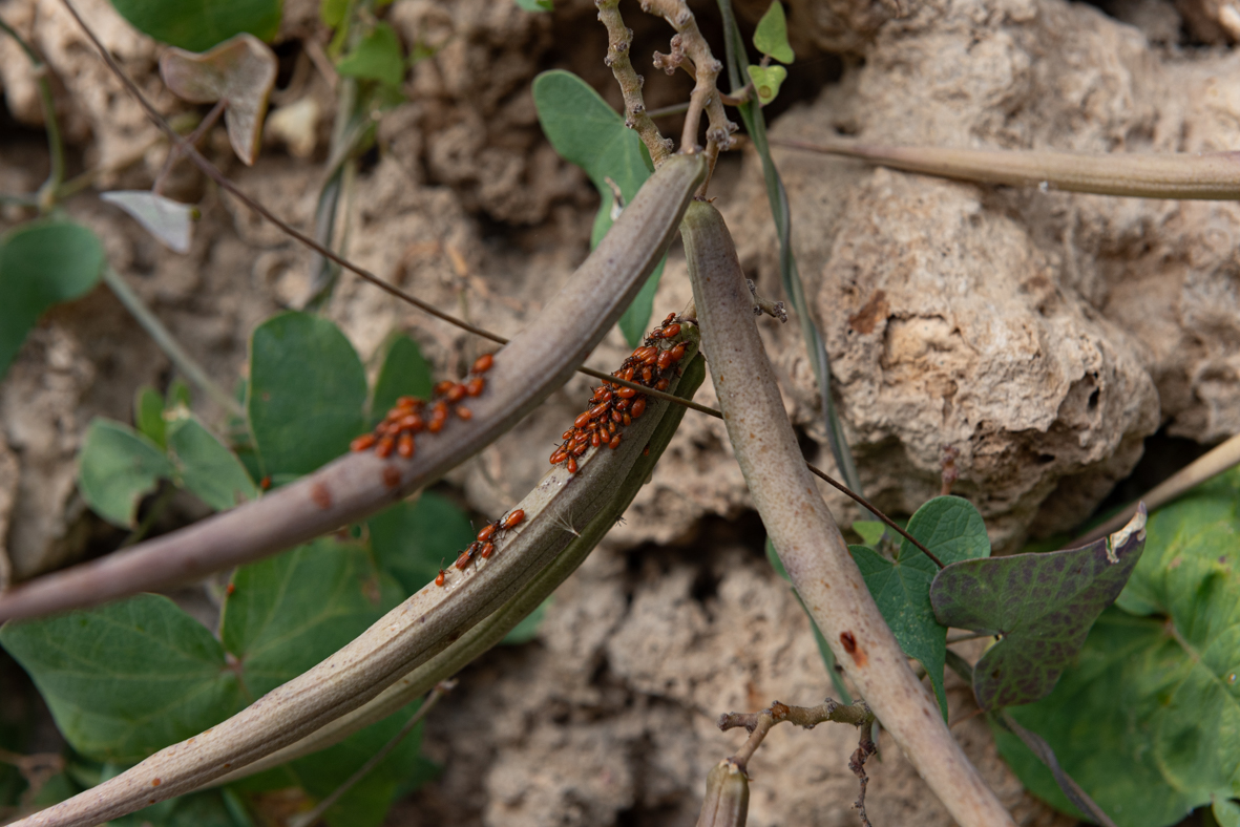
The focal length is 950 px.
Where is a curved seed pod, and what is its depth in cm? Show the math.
Pixel: (516, 603)
Edges: (214, 783), (702, 377)
Span in pixels = √((702 - 214)² + (783 - 377)²) = 635 px
Real span ≈ 10.4 cm
Distance = focal length × real span / span in pixels = 950 × 10.4 / 635 = 15.6 cm
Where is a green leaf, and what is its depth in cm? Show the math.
Pixel: (601, 162)
Edges: (561, 69), (645, 333)
Span in pixels = √((645 - 561)² + (333 - 69)²) = 277 px
Real span ≈ 5.9 cm
Distance = focal length × real span / span in pixels = 950 × 5.9 / 277 = 20.2 cm
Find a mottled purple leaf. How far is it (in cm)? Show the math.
Pixel: (1034, 610)
Edges: (974, 668), (1143, 535)
Span in pixels = √((1143 - 974)² + (668 - 535)²) = 215 px
Real span ≈ 3.7 cm
Distance = focal length × real span / span in pixels = 950 × 3.7 / 215 = 16.3 cm
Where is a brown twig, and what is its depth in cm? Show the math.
Pixel: (790, 717)
Edges: (719, 728), (868, 706)
Span in pixels = √((868 - 719)² + (728 - 706)²) = 151 px
Real span ≈ 2.4 cm
Distance = focal length × real span / span in pixels = 950 × 2.4 / 151 = 15.1 cm
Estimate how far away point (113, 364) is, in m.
0.301
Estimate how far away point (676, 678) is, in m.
0.240
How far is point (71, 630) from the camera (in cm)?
20.6
